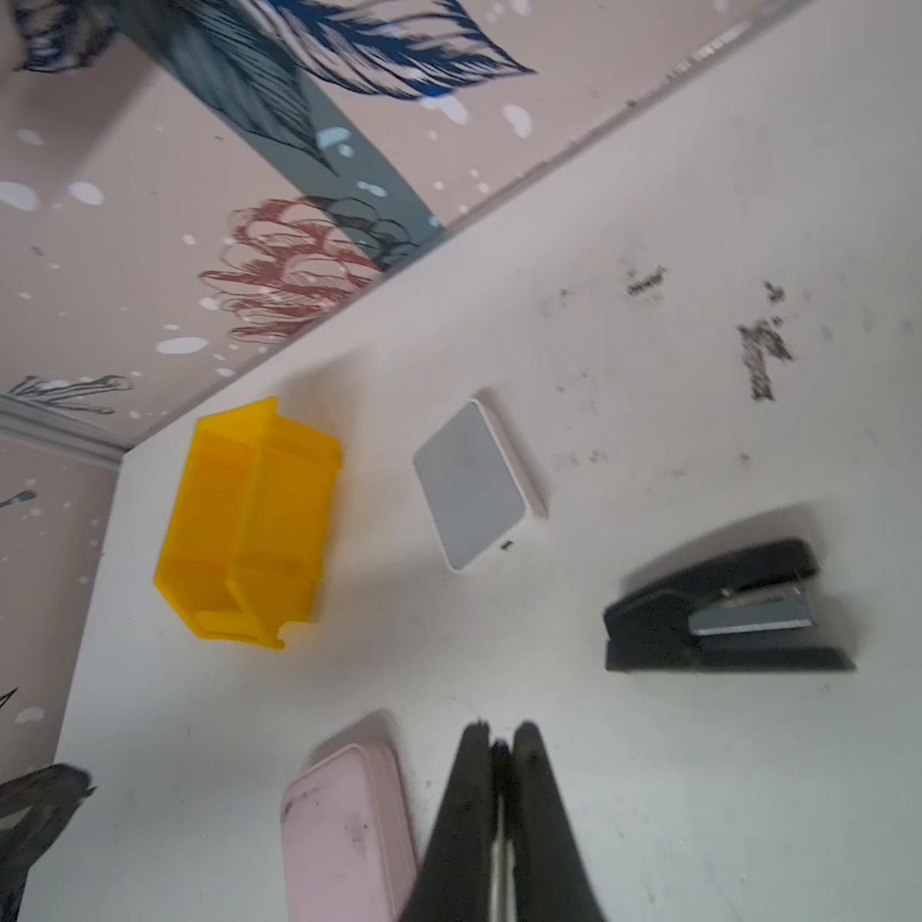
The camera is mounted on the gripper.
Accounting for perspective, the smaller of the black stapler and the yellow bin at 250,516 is the black stapler.
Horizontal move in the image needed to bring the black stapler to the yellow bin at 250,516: left.
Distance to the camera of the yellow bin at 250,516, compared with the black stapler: farther.
